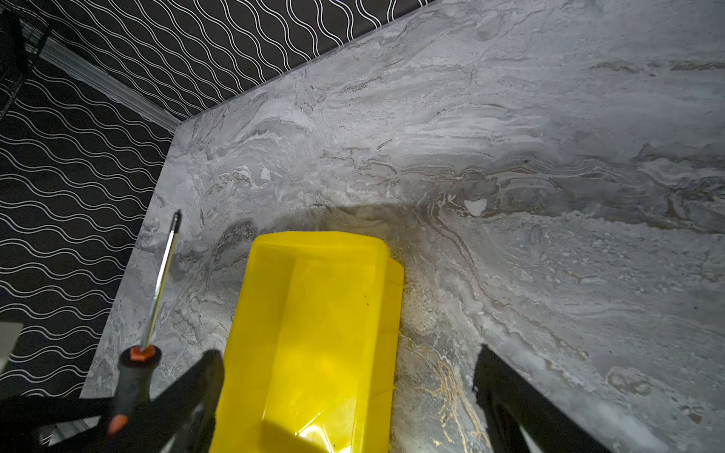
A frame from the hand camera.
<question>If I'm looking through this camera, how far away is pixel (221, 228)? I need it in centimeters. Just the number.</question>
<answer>48.5</answer>
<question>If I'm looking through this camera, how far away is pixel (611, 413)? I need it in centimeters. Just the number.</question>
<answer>17.5</answer>
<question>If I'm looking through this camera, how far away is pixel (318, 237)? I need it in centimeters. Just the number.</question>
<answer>26.0</answer>
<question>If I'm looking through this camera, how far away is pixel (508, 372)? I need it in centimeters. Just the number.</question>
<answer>7.9</answer>
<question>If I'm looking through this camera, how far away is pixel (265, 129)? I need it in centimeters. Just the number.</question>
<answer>51.2</answer>
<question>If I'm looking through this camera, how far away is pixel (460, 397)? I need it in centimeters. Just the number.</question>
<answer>22.0</answer>
